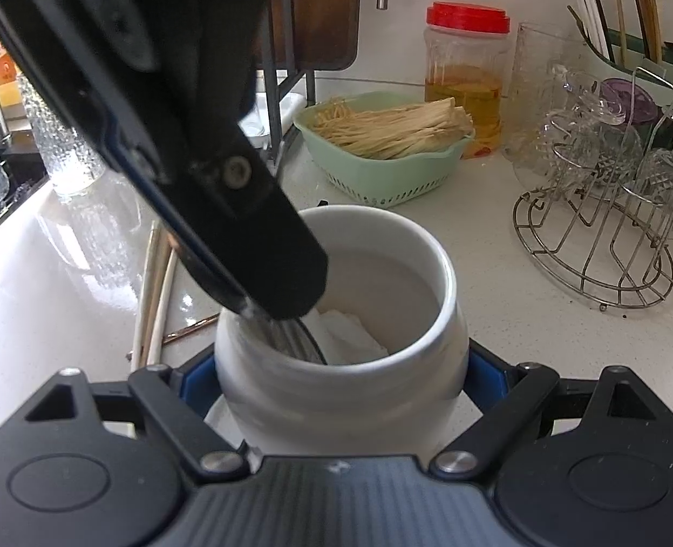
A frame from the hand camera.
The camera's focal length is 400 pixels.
In the comparison between the spot at pixel (331,446) and the spot at pixel (524,421), the closer to the camera is the spot at pixel (524,421).
From the viewpoint of this photo, the spot at pixel (433,180) is 34.4 cm away.
Along the optical axis, the spot at pixel (286,434) is offset behind the spot at pixel (155,501) by 4.6 cm.
In camera coordinates, the spot at pixel (521,175) has a depth of 39.5 cm.
Taking depth into account, the spot at pixel (286,434) and the spot at pixel (433,180) are 29.7 cm apart.
The distance between the lens and the spot at pixel (344,5) is 36.8 cm.
The distance of the spot at pixel (344,5) from the spot at pixel (155,501) is about 45.9 cm.
